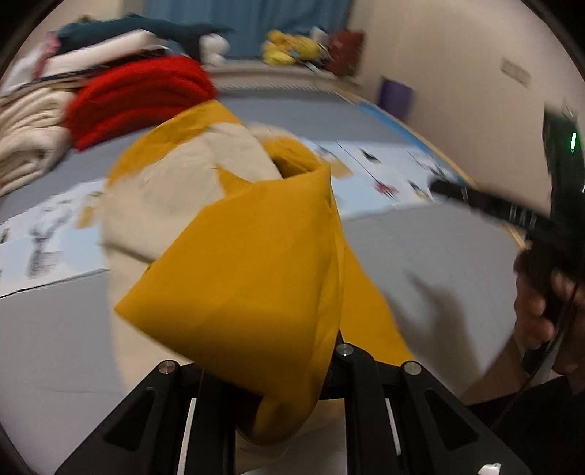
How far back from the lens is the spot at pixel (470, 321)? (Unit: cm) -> 32.0 cm
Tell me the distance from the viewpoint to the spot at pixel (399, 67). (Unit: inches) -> 37.1 in
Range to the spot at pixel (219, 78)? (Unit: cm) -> 92.4 cm
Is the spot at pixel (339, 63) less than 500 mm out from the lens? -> no
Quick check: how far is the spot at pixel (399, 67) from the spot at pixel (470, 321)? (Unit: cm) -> 145.0 cm
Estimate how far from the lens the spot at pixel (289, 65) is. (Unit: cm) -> 101.3 cm
